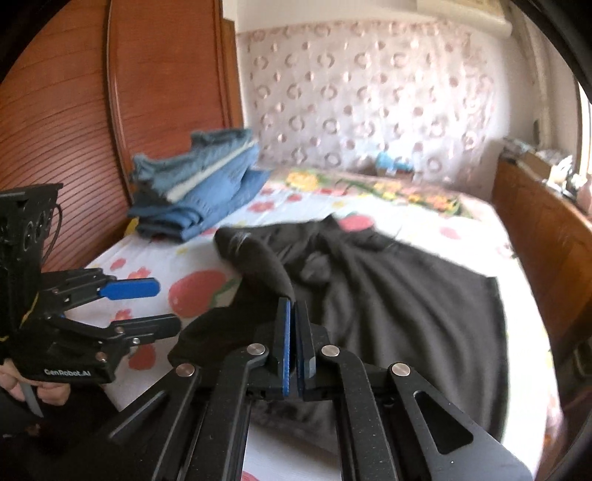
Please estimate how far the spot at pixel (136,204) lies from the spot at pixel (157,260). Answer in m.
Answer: Approx. 0.127 metres
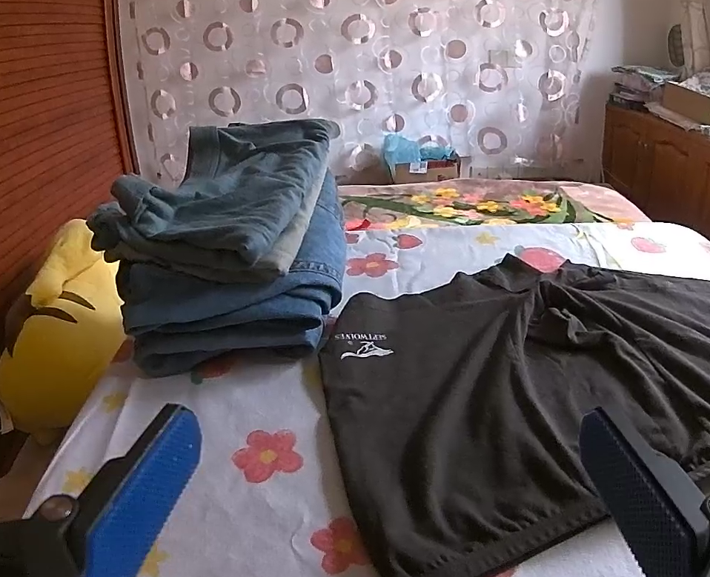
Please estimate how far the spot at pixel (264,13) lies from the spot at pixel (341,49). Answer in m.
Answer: Approx. 0.390 metres
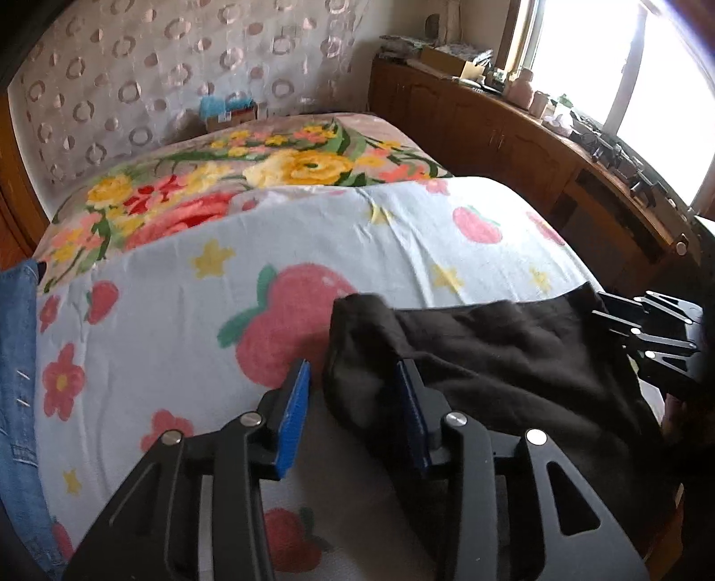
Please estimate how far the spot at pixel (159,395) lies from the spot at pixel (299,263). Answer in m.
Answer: Approx. 0.113 metres
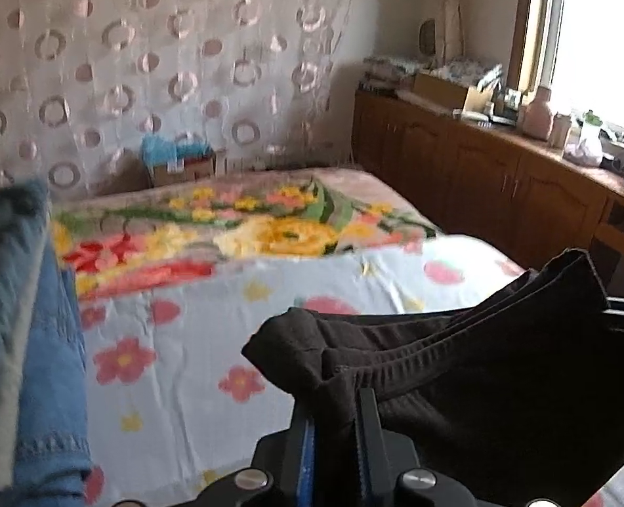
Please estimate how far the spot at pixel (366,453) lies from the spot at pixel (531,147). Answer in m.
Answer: Approx. 1.530 metres
